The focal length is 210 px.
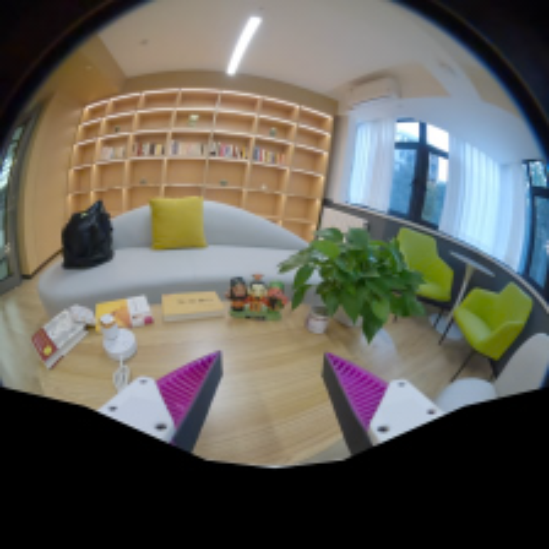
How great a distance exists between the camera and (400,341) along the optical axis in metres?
1.563

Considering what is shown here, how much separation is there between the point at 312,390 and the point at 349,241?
462mm

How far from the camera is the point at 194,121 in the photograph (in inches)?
81.90

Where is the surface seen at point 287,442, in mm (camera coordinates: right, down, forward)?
(25, 318, 309)

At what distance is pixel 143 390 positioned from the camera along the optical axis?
80 mm

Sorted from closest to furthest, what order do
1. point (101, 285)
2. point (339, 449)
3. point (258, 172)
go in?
point (339, 449) → point (101, 285) → point (258, 172)

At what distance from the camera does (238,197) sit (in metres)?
2.820

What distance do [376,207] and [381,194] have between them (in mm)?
190

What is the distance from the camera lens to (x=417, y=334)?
167.0 cm

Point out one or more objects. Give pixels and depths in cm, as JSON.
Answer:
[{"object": "white sofa", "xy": [209, 263], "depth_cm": 119.4}]

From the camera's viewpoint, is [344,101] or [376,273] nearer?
[376,273]

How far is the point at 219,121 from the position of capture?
2.251 meters

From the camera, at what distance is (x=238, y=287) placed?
2.175 feet

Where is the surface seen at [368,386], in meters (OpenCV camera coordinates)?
(0.053, 0.063, 0.100)

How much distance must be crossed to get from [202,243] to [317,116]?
2.691m

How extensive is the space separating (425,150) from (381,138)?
672 millimetres

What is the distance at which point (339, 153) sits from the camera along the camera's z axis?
9.155ft

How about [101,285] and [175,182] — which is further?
[175,182]
